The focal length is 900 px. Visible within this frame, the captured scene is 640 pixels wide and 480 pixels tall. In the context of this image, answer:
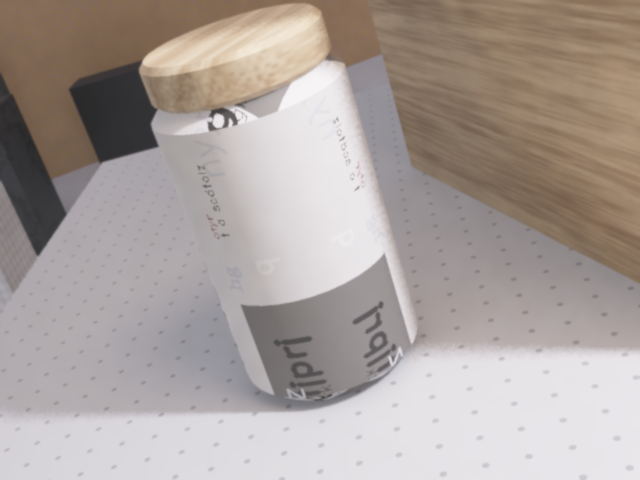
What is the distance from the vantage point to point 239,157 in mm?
269

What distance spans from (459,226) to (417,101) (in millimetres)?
73

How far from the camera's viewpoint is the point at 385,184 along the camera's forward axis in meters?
0.471

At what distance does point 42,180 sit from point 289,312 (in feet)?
9.726

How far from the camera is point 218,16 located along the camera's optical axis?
12.492 feet

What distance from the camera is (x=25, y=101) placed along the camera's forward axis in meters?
3.681

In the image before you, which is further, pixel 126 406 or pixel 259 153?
pixel 126 406

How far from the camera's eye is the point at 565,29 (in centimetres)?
30.0

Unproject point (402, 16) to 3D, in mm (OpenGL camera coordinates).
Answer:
(38, 103, -415)

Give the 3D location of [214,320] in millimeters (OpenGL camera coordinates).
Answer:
(-46, -35, -391)

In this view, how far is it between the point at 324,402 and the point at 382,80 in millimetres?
3487

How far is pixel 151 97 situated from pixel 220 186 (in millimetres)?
36

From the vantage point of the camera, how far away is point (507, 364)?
303 millimetres

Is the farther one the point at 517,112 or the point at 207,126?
the point at 517,112

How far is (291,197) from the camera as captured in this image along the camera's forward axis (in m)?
0.276

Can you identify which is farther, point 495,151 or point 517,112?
point 495,151

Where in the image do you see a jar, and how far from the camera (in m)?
(283,200), 0.276 m

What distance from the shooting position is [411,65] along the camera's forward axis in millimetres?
428
